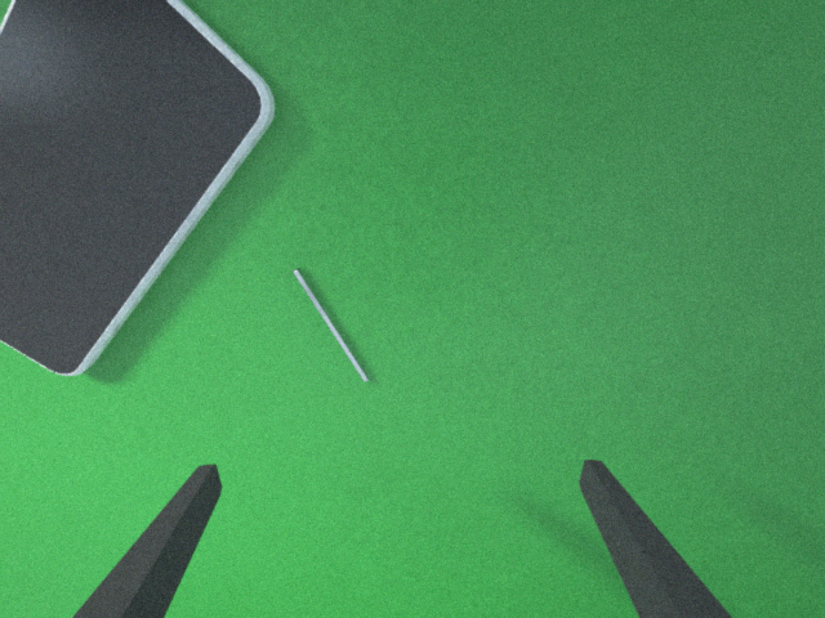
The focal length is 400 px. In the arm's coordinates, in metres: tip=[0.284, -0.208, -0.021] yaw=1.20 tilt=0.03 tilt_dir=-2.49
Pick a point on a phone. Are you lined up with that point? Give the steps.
Phone: at (108, 160)
Spot straight below the gripper: (406, 353)
Gap right in the picture: about -0.095 m
Gap up in the picture: about 0.074 m
Picture right, in the arm's axes = (cos(yaw), sin(yaw)) = (cos(1.20), sin(1.20)) = (0.362, 0.932)
Picture up, in the arm's axes = (-sin(yaw), cos(yaw)) = (-0.932, 0.362)
Move = gap right * picture right + gap up * picture up = -0.095 * (0.362, 0.932) + 0.074 * (-0.932, 0.362) = (-0.103, -0.062) m
Target = tip + move = (0.284, -0.208) + (-0.103, -0.062) = (0.181, -0.270) m
Length of the move = sqrt((-0.103)^2 + (-0.062)^2) = 0.120 m
Lined up (within 0.02 m)? 0.120 >= 0.02, so no
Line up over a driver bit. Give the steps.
Driver bit: at (330, 323)
Spot straight below the gripper: (406, 353)
Gap right in the picture: about -0.030 m
Gap up in the picture: about 0.015 m
Picture right, in the arm's axes = (cos(yaw), sin(yaw)) = (cos(1.20), sin(1.20)) = (0.362, 0.932)
Picture up, in the arm's axes = (-sin(yaw), cos(yaw)) = (-0.932, 0.362)
Move = gap right * picture right + gap up * picture up = -0.030 * (0.362, 0.932) + 0.015 * (-0.932, 0.362) = (-0.025, -0.023) m
Target = tip + move = (0.284, -0.208) + (-0.025, -0.023) = (0.259, -0.231) m
Length of the move = sqrt((-0.025)^2 + (-0.023)^2) = 0.034 m
Already lined up (within 0.02 m)? 0.034 >= 0.02, so no
